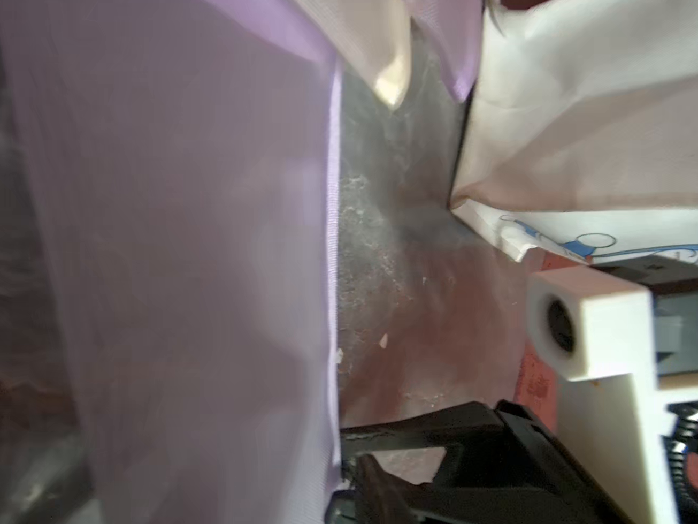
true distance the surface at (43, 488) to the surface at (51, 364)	1.1 inches.
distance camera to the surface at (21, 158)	2.3 inches.
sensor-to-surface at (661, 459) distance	5.0 inches.
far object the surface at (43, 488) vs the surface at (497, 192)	The surface at (497, 192).
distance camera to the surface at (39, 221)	2.4 inches.
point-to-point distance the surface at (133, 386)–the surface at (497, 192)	10.2 inches.
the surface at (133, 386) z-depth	3.3 inches.
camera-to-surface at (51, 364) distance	2.6 inches.
